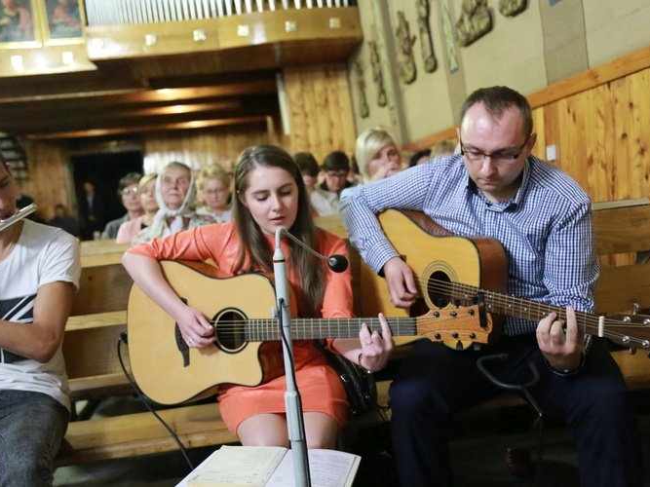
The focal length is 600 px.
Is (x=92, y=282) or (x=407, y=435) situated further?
(x=92, y=282)

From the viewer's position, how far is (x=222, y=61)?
8211mm

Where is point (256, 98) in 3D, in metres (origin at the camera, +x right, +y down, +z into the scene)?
(-1.25, -2.66, 11.04)

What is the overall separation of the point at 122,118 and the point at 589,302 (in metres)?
10.8

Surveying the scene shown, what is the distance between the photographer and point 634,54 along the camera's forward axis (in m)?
2.85

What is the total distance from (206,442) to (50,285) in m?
0.70

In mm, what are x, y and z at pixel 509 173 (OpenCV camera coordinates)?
(555, -210, 1806)

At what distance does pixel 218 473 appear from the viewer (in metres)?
1.38

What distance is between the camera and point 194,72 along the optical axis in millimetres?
8691

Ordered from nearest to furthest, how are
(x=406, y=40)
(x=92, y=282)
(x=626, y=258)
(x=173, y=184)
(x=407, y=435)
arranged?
(x=407, y=435) < (x=92, y=282) < (x=626, y=258) < (x=173, y=184) < (x=406, y=40)

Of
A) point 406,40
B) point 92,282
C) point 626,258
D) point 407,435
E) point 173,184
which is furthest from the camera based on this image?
point 406,40

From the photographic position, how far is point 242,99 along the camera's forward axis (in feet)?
35.9

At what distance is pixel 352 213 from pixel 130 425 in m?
1.09

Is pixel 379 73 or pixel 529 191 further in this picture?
pixel 379 73

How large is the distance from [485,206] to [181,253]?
1.06 meters

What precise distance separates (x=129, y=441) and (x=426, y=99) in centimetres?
485

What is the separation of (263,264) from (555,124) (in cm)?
255

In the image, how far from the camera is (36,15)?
26.1 ft

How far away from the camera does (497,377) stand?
1922mm

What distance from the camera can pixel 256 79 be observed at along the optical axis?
30.9 feet

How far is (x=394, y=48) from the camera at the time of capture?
6648mm

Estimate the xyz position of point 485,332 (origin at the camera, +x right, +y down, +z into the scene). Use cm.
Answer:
(45, 25, 167)

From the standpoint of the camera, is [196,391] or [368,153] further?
[368,153]
